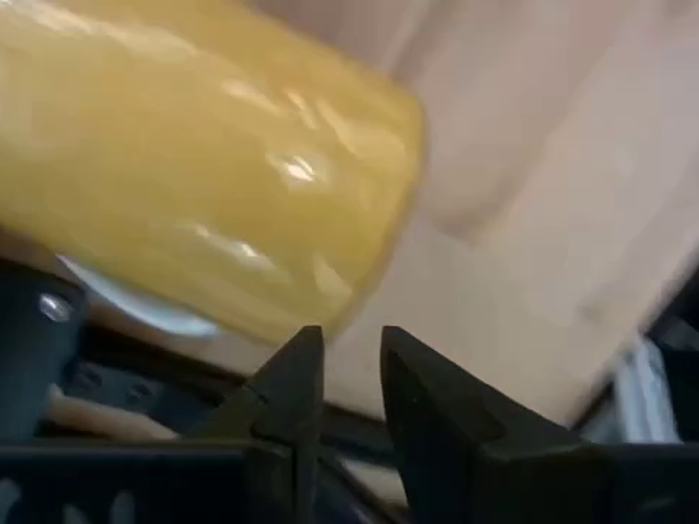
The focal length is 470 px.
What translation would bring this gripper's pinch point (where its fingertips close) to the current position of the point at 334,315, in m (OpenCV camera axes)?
(-0.006, -0.005, 0.020)

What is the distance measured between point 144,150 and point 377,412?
0.203m

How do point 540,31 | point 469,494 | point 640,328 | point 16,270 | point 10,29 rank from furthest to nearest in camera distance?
point 640,328, point 540,31, point 16,270, point 10,29, point 469,494

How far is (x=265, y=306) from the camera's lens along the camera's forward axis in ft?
0.426

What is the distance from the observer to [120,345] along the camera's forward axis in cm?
19.4

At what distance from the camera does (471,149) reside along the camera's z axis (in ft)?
0.735

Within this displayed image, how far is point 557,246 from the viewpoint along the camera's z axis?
10.41 inches

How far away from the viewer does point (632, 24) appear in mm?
228

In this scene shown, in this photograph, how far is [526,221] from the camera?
0.251 m

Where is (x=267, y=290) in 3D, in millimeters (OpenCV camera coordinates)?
(-22, 8, 127)

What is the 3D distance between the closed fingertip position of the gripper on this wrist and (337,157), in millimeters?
46

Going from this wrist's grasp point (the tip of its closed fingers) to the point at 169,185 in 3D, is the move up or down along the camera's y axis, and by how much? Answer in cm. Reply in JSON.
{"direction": "up", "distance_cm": 3.9}

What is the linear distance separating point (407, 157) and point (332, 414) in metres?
0.166

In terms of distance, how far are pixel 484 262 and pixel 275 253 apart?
6.22 inches

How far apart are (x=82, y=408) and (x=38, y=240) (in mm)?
106

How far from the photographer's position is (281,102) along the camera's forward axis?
114 mm

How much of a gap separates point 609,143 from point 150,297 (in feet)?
0.767

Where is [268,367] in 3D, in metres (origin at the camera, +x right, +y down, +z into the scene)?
(-0.014, 0.018, 0.080)

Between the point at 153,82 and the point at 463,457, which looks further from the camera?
the point at 153,82

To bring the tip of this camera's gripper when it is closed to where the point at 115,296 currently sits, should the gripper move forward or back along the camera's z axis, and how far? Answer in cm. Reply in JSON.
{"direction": "forward", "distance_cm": 2.4}

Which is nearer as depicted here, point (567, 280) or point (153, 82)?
point (153, 82)

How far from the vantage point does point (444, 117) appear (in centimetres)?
21.3

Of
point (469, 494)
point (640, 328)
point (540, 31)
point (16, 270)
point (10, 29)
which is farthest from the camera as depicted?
point (640, 328)

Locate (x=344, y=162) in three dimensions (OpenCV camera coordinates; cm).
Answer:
(-0.1, -2.5, 11.7)

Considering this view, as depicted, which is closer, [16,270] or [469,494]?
[469,494]

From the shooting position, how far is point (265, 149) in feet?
0.371

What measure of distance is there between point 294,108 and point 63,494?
0.323 feet
